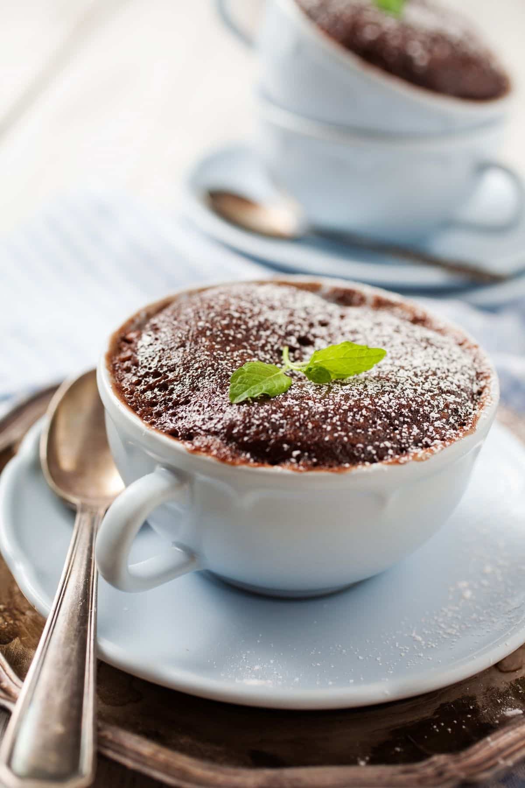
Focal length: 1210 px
<question>Is the background spoon near x=297, y=227 nearer to the camera than the mug handle near x=128, y=529, or the other way round?</question>
<answer>The mug handle</answer>
<question>Tell me if the mint sprig near x=313, y=370 is nearer to the camera than 200 mm.</question>
<answer>No</answer>
<question>What depth would a depth sensor at the camera report for the chocolate mug cake near x=309, y=413 (mm)?</question>
<answer>287 mm</answer>
